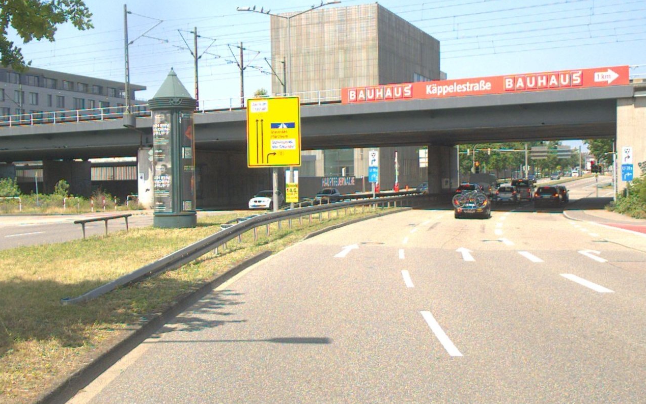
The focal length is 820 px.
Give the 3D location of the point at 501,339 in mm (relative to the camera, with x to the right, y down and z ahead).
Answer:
(1932, 1415, 8976)

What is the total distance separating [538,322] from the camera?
10.2m

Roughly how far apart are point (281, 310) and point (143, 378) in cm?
407

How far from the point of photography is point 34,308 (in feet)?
31.8

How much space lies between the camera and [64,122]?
2707 inches

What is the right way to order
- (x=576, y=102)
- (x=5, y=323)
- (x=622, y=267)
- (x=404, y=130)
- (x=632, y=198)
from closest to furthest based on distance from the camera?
1. (x=5, y=323)
2. (x=622, y=267)
3. (x=632, y=198)
4. (x=576, y=102)
5. (x=404, y=130)

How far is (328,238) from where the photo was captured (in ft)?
88.5

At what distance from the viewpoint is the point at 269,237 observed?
25.0 meters

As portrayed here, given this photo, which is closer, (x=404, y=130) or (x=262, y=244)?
(x=262, y=244)

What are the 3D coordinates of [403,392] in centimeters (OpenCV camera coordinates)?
(64, 143, 653)

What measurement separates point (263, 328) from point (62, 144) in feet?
214

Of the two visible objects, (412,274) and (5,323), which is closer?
(5,323)

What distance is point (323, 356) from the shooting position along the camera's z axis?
773 centimetres

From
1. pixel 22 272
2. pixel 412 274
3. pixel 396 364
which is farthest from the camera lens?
pixel 412 274

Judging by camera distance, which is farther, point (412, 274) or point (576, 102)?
point (576, 102)

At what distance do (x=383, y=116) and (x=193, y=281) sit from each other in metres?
44.2

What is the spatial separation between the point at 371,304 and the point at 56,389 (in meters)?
6.32

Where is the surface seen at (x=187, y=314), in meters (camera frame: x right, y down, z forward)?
(-1.70, 1.34, 10.26)

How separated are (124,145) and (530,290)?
187 ft

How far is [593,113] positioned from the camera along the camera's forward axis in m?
49.7

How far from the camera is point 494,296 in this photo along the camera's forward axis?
1273 cm

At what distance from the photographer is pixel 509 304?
1182 centimetres

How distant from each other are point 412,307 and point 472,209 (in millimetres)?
31764
